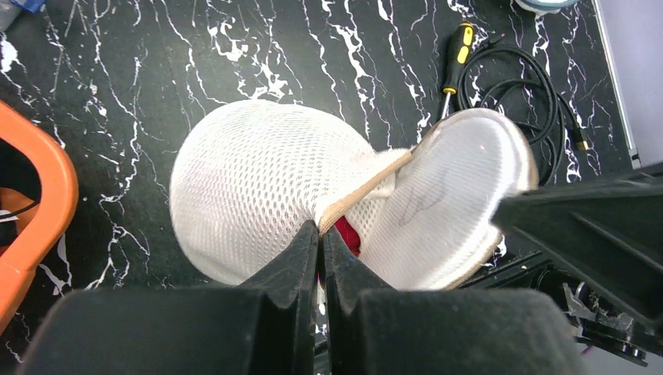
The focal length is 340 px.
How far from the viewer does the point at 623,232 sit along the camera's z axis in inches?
5.88

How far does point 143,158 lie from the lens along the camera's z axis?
0.316 metres

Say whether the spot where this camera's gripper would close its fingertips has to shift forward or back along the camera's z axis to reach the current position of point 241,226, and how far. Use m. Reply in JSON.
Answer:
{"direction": "forward", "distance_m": 0.040}

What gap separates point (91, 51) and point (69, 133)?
7.8 centimetres

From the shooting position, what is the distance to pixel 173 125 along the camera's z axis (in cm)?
32.5

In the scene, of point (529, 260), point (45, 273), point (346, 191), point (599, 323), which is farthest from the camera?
point (529, 260)

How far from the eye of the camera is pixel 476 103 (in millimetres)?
425

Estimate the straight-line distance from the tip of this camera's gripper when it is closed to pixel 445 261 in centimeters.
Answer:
7.7

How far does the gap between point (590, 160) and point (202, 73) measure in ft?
1.735

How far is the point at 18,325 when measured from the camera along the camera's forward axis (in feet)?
0.934

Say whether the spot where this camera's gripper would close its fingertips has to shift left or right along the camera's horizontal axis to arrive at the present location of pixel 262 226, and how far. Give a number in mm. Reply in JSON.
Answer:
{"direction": "left", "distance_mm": 31}

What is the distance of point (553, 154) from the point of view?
45.0cm

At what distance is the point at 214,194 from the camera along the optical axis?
206mm

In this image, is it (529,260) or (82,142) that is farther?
(529,260)

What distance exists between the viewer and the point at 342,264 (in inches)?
3.82

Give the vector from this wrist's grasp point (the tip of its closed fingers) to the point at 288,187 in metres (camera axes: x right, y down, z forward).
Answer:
(-0.016, -0.020, 0.020)

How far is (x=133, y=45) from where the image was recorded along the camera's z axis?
0.317m

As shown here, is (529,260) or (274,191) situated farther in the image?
(529,260)

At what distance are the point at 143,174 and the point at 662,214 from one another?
14.16 inches

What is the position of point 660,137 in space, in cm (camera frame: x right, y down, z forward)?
(50.9, -8.2, 50.8)

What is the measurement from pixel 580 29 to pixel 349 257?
58.3cm

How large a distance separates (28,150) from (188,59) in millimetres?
173

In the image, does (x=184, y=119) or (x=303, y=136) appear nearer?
(x=303, y=136)

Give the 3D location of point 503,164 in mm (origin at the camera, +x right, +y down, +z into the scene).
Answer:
(97, -14, 183)

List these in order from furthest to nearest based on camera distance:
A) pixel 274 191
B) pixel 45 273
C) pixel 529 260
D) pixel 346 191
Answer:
pixel 529 260 → pixel 45 273 → pixel 274 191 → pixel 346 191

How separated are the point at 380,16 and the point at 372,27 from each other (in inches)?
0.71

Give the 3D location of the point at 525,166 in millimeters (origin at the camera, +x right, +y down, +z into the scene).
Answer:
(108, -13, 181)
